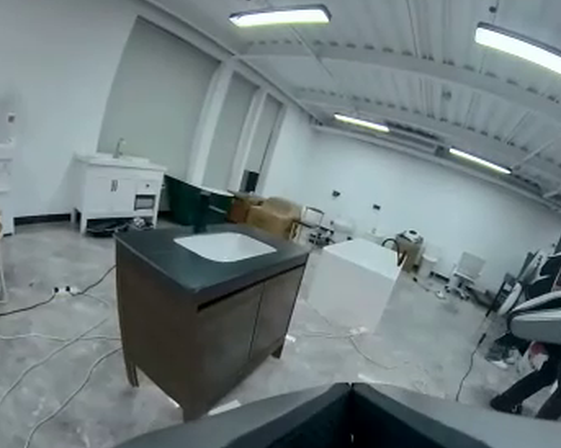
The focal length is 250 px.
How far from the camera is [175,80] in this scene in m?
3.39

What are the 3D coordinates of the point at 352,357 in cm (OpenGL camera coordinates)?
(49.0, -96.8, -156.8)

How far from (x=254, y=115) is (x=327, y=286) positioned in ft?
12.29

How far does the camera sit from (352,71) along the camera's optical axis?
131.85 inches

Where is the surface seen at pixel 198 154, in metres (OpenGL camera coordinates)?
(-1.296, 1.097, -3.993)

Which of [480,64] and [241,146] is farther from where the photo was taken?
[241,146]

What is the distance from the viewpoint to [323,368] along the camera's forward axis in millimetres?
1411

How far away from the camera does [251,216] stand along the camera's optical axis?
409.5cm

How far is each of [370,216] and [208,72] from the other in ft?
13.29

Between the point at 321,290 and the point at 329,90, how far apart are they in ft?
12.83

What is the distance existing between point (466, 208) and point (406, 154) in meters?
1.73

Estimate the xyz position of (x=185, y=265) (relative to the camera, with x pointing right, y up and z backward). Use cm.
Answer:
(-30.3, -12.5, -78.8)

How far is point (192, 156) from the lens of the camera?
402.9cm

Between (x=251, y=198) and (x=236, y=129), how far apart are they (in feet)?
4.48

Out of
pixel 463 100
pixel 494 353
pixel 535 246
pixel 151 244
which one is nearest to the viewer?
pixel 151 244

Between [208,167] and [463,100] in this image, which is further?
[208,167]

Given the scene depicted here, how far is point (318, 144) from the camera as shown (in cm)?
570.3

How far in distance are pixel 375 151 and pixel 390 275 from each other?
3.98 meters

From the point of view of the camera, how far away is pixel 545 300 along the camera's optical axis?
170mm

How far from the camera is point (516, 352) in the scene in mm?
1652

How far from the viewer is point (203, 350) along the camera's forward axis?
766 millimetres

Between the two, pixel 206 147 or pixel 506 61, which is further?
pixel 206 147

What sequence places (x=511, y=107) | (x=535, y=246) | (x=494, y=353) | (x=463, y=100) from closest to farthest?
(x=494, y=353)
(x=511, y=107)
(x=463, y=100)
(x=535, y=246)
